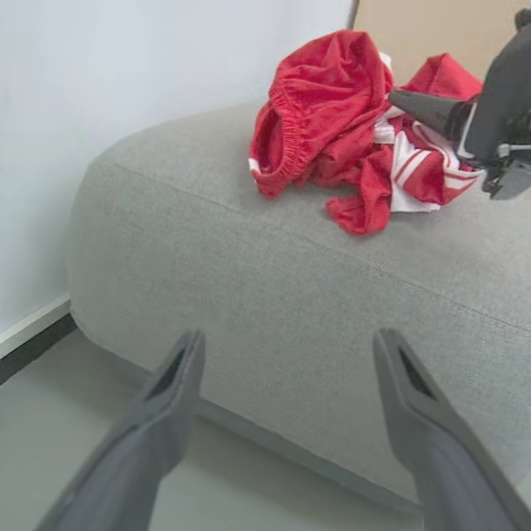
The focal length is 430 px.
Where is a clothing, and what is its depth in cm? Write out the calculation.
Position in the image: (335, 140)
Edges: (279, 66), (390, 211)
Apparent size = sqrt((390 - 279)^2 + (211 - 66)^2) = 183 px
Actual size ≈ 18.4 cm
Depth = focal length * actual size / apparent size = 430 * 18.4 / 183 = 43.2 cm
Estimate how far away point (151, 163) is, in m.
0.430
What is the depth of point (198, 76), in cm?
70.2
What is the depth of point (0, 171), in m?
0.436
